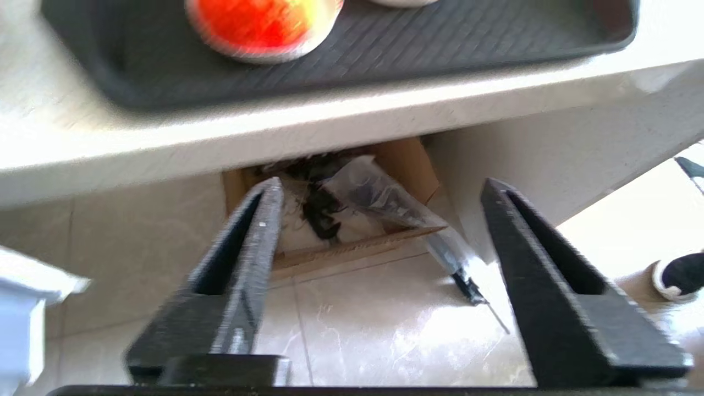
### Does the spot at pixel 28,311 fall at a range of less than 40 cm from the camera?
yes

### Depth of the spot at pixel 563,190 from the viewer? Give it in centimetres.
Close to 67.7 cm.

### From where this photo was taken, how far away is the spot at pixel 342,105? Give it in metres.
Looks like 0.242 m.

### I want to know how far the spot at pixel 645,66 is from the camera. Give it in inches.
11.3 in or so.

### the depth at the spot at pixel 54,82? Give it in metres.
I'd estimate 0.244 m.

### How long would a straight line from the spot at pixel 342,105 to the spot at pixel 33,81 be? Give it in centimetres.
Somewhere around 21.4 cm.

